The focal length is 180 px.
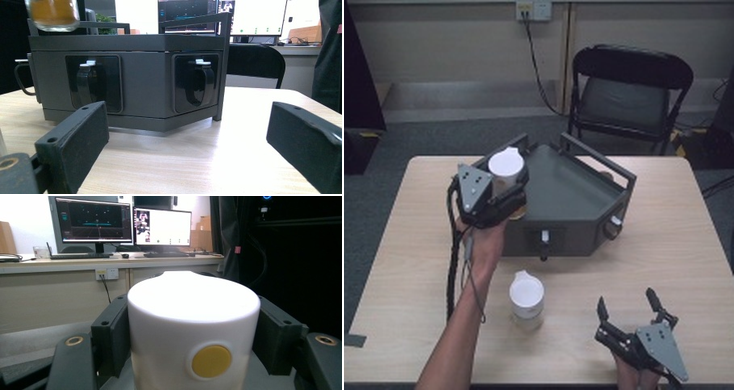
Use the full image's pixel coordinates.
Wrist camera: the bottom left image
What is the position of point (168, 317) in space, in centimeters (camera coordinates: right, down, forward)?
(-0.1, 0.9, 6.4)

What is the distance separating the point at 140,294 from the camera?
0.263ft

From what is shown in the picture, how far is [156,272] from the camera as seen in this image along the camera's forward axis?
5.245 ft

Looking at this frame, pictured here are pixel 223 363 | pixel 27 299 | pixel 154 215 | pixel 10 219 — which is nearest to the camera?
pixel 223 363

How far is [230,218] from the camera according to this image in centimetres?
142.5

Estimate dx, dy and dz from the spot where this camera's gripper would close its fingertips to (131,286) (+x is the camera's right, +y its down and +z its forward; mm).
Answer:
(-351, -71, 1421)

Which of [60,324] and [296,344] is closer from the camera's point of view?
[296,344]

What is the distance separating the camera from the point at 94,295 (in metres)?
1.430

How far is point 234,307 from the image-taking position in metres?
0.071

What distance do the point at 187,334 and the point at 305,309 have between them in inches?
59.96

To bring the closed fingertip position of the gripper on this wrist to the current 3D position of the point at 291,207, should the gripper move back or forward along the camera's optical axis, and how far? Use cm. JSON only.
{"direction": "forward", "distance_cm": 106.8}

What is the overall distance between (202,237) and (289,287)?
49.23 inches

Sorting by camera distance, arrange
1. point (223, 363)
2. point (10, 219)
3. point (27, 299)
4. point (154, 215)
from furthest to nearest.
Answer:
point (10, 219), point (154, 215), point (27, 299), point (223, 363)

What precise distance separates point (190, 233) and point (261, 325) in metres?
1.927

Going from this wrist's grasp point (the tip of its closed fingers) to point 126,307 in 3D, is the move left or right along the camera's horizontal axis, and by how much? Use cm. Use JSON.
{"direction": "left", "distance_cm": 3.2}

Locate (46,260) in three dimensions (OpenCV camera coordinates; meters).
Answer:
(-0.931, -0.249, 1.308)

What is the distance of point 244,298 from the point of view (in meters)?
0.080

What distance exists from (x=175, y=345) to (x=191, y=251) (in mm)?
1976

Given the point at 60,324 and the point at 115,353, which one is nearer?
the point at 115,353

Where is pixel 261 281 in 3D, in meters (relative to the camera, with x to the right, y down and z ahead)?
(0.773, -0.103, 1.488)

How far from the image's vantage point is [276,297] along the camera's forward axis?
1410mm

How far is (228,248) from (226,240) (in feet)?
0.228

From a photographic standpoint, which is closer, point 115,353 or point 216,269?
point 115,353

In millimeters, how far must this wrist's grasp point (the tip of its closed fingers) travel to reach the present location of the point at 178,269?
1587

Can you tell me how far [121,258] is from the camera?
1.511 m

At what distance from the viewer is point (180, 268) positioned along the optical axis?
1.687m

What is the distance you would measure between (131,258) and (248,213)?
40.25 inches
